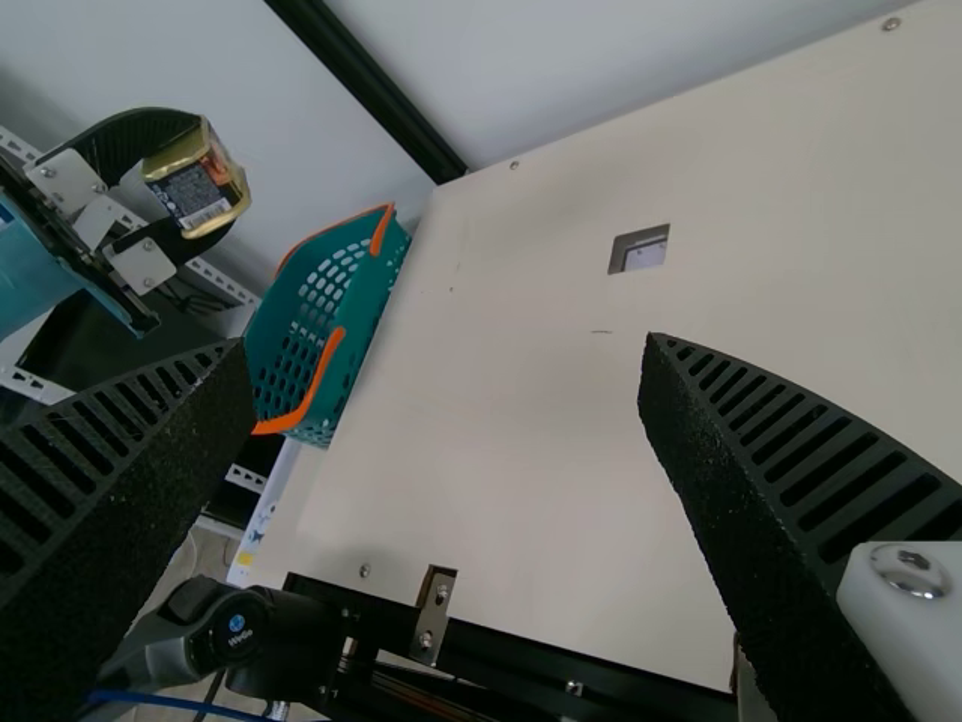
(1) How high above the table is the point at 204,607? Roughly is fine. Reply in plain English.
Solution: The point at 204,607 is 15 cm above the table.
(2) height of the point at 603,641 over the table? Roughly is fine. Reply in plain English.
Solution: Measured up from the table, the point at 603,641 is at 0 cm.
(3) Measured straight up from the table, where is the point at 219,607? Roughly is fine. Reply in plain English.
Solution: The point at 219,607 is 15 cm above the table.
